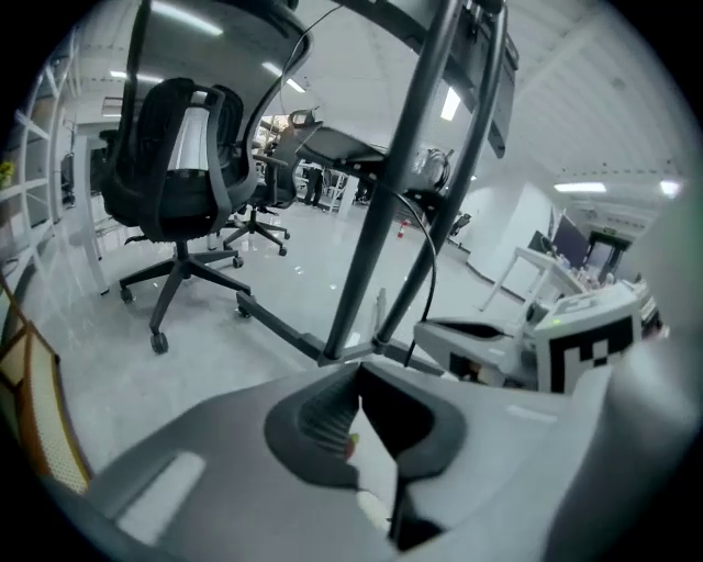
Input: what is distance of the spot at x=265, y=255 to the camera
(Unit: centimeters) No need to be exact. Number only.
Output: 106
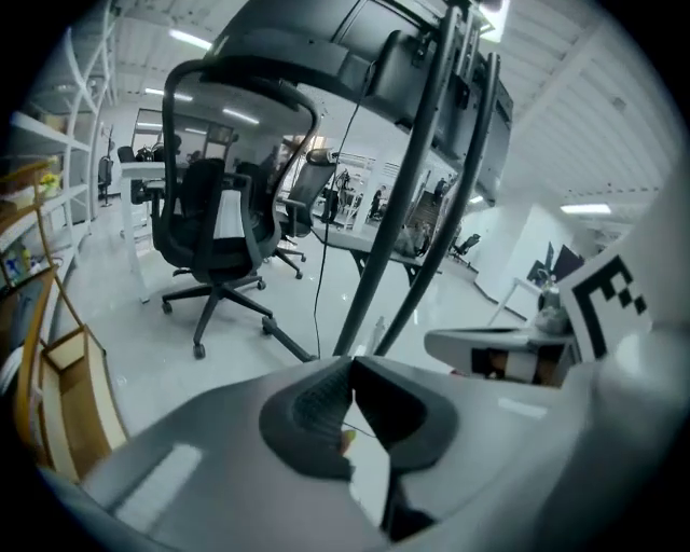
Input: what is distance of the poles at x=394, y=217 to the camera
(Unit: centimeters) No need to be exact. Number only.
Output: 33
